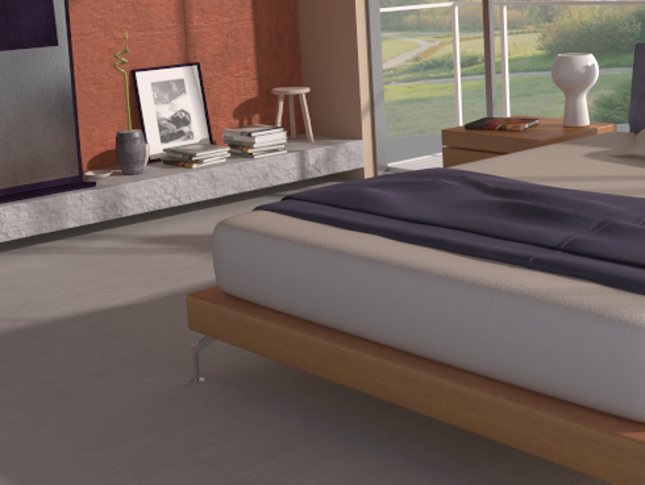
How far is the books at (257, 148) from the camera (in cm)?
703.8
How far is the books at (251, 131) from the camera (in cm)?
704.6
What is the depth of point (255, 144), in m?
7.038
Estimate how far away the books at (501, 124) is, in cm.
565.4
